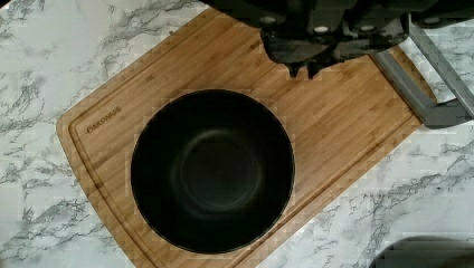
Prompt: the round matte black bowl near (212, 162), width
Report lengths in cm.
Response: Around 16.7 centimetres

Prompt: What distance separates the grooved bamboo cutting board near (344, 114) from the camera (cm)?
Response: Around 42.9 centimetres

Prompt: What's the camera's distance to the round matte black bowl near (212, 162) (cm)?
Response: Around 41.5 centimetres

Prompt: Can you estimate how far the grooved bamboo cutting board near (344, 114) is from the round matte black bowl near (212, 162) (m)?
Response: Around 0.174 metres

